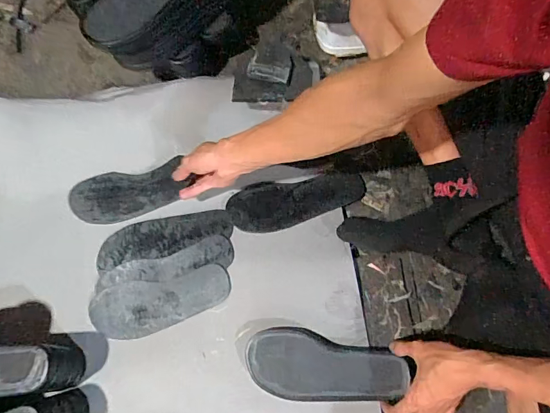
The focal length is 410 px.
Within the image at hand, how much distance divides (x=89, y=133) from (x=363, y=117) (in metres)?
0.57

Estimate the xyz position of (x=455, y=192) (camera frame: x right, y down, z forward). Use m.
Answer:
(0.270, -0.022, 0.594)

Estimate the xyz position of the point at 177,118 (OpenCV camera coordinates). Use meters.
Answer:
(-0.192, -0.174, 0.814)

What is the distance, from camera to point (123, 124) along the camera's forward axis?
0.81 m

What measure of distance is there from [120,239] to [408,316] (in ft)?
1.68

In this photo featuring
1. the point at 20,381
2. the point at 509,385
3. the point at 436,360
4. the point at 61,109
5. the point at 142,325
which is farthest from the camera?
the point at 61,109

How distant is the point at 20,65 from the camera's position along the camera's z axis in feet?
2.93

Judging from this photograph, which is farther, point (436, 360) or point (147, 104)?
point (147, 104)

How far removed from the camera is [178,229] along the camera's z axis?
0.73 m

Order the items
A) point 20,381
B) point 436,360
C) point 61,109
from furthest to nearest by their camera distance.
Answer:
point 61,109, point 20,381, point 436,360

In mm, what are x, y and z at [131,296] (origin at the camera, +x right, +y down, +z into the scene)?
(-243, 152, 712)

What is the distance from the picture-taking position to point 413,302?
65.3 cm

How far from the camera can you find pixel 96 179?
2.531ft

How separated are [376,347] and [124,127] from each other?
1.999 ft

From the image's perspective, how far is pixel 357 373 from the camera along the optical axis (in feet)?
1.98

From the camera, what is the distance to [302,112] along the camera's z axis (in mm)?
495

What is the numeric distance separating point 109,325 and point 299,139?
0.46 metres

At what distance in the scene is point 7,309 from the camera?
0.72m

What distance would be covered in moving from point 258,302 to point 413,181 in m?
0.35

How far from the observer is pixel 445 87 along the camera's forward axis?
0.36 m

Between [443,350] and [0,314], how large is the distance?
2.303 feet

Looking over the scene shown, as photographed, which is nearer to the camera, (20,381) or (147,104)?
(20,381)

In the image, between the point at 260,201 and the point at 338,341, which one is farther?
the point at 260,201
